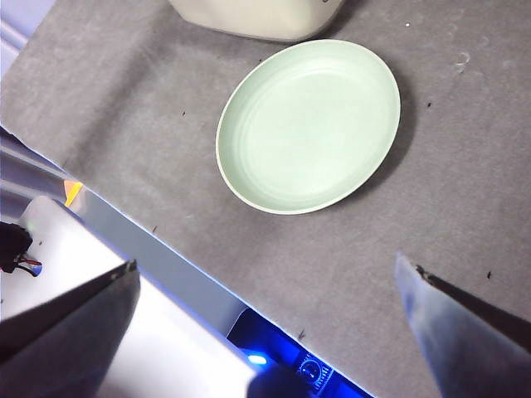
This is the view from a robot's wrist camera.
Q: Lining up with the plate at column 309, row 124 — what's the left/right and up/down move for the gripper?
A: Move 0.040m right and 0.001m up to align with the plate.
Q: Work out how far the plate is from the camera's viewpoint.
A: Approximately 0.400m.
